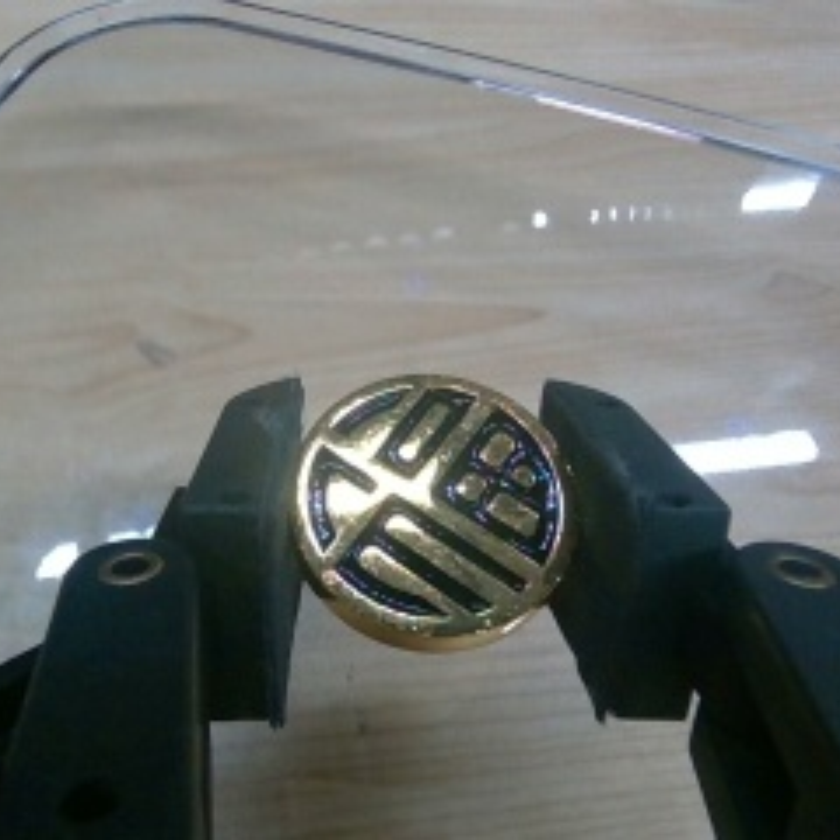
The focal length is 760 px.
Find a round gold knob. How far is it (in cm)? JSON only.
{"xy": [432, 516], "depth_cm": 8.7}
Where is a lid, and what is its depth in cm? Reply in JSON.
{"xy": [134, 264], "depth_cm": 18.7}
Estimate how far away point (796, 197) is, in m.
0.229
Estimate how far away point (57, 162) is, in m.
0.209
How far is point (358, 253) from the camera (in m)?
0.197
